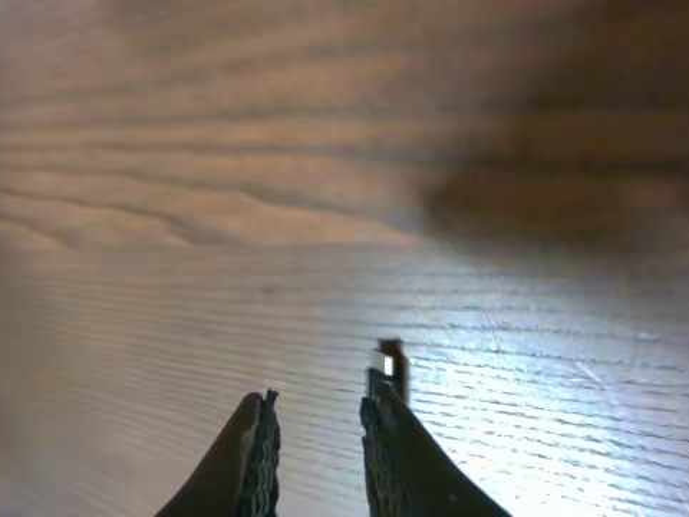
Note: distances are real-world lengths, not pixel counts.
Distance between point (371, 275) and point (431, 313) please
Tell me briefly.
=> Somewhere around 2.2 cm.
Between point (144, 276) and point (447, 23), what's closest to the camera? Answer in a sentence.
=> Point (447, 23) is closest.
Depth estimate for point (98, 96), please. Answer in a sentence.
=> I'd say 18.8 cm.
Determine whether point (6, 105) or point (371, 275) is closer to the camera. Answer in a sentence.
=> Point (371, 275) is nearer.
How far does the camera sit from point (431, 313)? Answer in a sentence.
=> It's about 14.0 cm away.
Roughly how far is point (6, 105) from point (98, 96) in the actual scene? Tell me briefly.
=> Around 7.4 cm, point to point.
